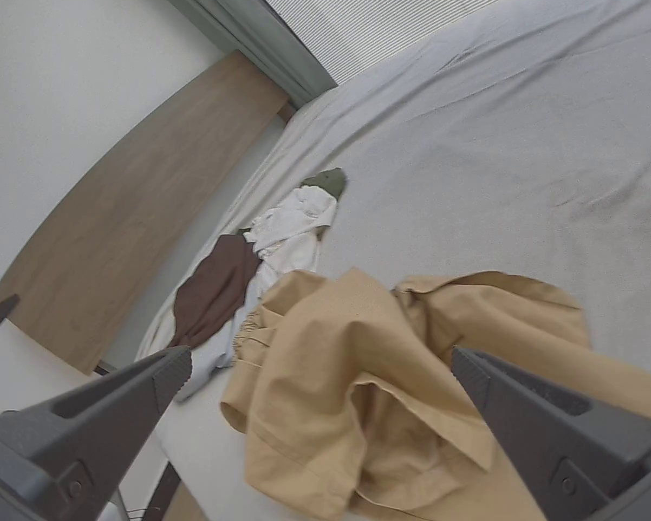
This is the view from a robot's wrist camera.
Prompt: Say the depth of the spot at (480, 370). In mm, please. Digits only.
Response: 82

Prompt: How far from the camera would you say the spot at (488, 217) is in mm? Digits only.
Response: 293

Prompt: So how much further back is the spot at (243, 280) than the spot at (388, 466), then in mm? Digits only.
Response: 310

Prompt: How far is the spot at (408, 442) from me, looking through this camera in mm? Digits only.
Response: 223

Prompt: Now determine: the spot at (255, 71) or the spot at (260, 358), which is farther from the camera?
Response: spot at (255, 71)

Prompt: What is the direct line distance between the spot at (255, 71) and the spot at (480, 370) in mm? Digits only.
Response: 1546

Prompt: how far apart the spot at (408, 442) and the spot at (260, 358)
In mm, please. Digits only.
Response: 157

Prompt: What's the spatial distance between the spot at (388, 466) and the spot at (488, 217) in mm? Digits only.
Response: 272

